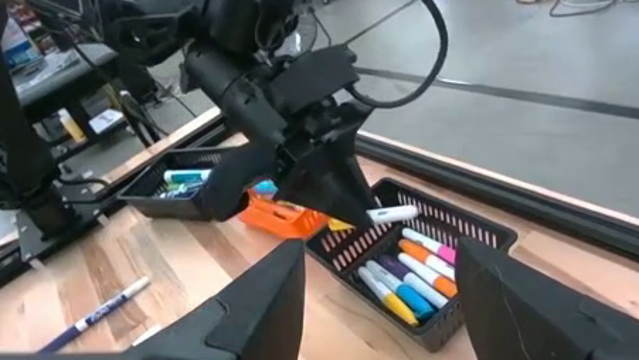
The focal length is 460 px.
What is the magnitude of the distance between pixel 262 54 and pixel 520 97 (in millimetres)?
2058

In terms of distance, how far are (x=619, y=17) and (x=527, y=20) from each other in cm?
51.4

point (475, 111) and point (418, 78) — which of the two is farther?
point (418, 78)

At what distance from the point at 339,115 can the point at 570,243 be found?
22.2 centimetres

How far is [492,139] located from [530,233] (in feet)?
5.449

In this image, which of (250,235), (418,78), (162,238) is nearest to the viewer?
(250,235)

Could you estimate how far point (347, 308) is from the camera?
0.411 m

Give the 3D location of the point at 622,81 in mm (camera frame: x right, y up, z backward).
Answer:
(1330, 432, -1945)

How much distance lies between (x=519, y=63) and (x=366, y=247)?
229.5cm

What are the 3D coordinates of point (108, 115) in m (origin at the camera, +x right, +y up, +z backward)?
(-1.640, 0.502, -3.615)

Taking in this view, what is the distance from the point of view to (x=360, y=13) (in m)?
4.052

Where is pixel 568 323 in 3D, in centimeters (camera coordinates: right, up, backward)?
(3.5, -2.0, -6.4)

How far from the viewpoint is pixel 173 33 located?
349 millimetres

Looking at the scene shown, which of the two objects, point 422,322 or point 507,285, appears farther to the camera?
point 422,322

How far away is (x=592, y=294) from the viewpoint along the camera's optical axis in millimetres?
334

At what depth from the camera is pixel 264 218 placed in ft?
1.665

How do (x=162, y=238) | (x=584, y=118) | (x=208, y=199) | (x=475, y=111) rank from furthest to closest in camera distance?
1. (x=475, y=111)
2. (x=584, y=118)
3. (x=162, y=238)
4. (x=208, y=199)

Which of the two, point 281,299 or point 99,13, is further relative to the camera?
point 99,13

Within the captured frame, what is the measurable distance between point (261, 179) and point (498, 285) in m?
0.270

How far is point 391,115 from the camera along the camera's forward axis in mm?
2428

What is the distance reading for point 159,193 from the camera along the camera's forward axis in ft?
2.274

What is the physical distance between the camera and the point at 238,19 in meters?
0.332

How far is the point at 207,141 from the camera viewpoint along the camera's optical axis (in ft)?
2.626
